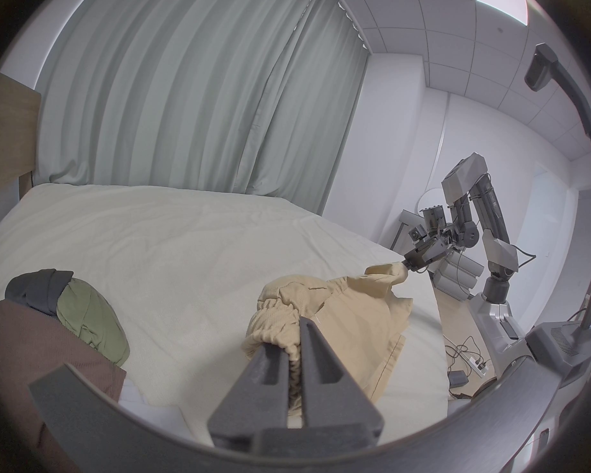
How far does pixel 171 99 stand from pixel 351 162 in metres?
2.00

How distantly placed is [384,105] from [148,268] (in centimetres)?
268.8

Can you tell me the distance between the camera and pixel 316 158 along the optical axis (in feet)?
5.79

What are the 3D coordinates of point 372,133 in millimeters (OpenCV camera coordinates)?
(1000, -1323, 1811)

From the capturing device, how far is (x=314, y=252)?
625 mm

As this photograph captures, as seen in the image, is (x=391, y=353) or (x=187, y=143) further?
(x=187, y=143)

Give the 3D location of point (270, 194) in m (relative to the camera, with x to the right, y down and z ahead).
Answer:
(-0.244, -0.403, 1.575)

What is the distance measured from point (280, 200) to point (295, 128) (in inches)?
27.75

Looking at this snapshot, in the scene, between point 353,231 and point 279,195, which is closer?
point 279,195

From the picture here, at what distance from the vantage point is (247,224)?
68.9cm

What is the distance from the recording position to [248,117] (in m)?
1.06

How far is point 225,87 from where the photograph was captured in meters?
0.80

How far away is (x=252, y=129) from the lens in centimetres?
110.1

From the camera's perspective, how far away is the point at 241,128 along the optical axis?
42.36 inches

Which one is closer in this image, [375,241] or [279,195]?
[279,195]

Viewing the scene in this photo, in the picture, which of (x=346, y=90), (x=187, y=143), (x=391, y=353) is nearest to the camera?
(x=391, y=353)

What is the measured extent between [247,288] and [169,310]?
16.0cm

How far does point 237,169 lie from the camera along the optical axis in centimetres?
120.6

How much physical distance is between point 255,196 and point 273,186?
0.26m

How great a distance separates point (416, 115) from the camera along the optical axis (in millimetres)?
1638

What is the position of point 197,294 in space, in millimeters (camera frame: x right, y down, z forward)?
(-181, 108, 271)

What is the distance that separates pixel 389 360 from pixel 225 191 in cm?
138.7

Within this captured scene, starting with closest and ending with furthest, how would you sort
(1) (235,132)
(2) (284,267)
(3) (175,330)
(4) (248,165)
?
(3) (175,330)
(2) (284,267)
(1) (235,132)
(4) (248,165)
